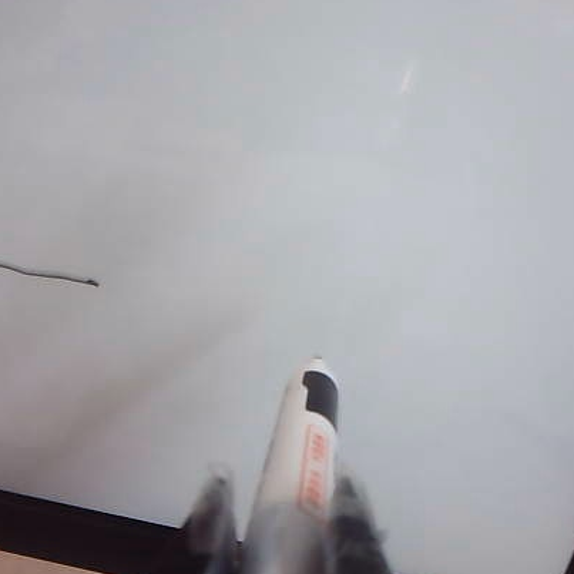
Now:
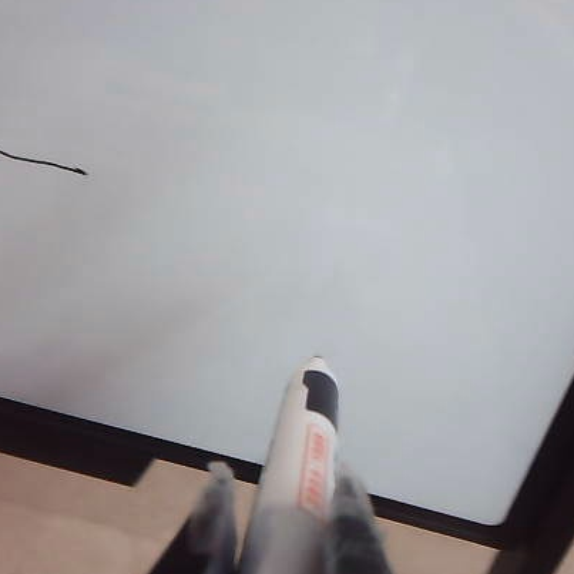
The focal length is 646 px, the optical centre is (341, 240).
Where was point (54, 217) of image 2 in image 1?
[69, 326]
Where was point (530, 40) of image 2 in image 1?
[536, 128]
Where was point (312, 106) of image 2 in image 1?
[315, 205]
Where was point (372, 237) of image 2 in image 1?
[389, 329]
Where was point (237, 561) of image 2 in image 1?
on the gripper
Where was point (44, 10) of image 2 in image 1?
[40, 132]
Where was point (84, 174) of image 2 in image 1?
[96, 285]
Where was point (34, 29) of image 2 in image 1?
[32, 150]
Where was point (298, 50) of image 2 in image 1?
[296, 153]
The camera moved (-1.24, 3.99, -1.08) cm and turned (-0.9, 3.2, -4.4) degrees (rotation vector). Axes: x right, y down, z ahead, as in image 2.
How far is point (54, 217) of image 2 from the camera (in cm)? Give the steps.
Match in image 1: (69, 326)
Lens distortion: small
Corrected for the turn = (69, 326) rotated by (0.9, -3.2, 4.4) degrees = (20, 295)
Disparity in y = 295 - 217 = 78 px
Pixels from centre = 295 - 240 = 55 px
Depth = (focal length * move down - pixels from centre * move ahead) / disparity = (646 * 3.99 - 55 * (-1.08)) / 78 = (2577.54 - (-59.4)) / 78 = 2636.94 / 78 = 33.8 cm
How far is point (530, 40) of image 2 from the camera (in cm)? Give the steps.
Match in image 1: (536, 128)
Lens distortion: small
Corrected for the turn = (536, 128) rotated by (0.9, -3.2, 4.4) degrees = (506, 133)
Disparity in y = 133 - 40 = 93 px
Pixels from centre = 133 - 240 = -107 px
Depth = (focal length * move down - pixels from centre * move ahead) / disparity = (646 * 3.99 - (-107) * (-1.08)) / 93 = (2577.54 - 115.56) / 93 = 2461.98 / 93 = 26.5 cm
